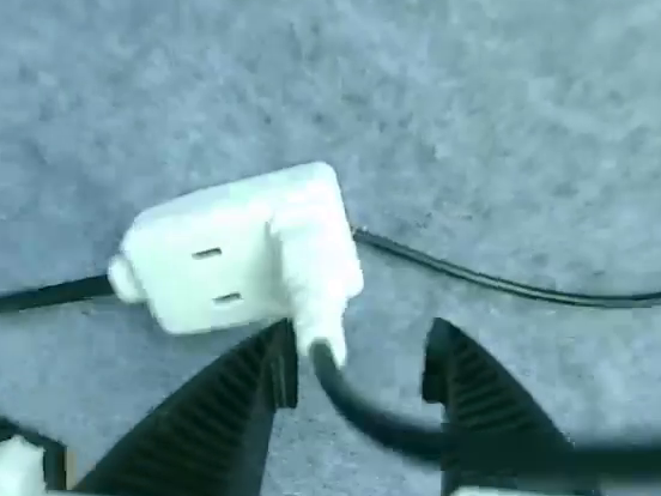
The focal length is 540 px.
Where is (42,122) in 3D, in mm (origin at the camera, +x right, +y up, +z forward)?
(-66, 29, 126)

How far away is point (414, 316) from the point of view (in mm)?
148

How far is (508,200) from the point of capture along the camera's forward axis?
13.2 cm

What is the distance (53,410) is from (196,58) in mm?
115

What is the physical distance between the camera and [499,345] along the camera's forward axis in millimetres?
152

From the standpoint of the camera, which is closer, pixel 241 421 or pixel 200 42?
pixel 241 421

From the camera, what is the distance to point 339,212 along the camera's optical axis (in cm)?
11.6

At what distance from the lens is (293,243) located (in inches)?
4.53

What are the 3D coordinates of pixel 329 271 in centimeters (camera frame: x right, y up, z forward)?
(0.0, -0.5, 11.6)

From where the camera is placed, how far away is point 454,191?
0.131 metres

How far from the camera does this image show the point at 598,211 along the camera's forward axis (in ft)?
0.436

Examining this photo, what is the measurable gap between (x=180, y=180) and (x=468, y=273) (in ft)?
0.252

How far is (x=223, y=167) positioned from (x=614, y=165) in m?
0.093

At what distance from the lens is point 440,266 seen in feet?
0.459

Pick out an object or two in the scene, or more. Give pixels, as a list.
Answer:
- thick black cord (374, 427)

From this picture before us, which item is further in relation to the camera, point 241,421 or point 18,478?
point 18,478

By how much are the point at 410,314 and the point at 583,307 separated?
1.84 inches

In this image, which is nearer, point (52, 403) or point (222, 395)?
point (222, 395)
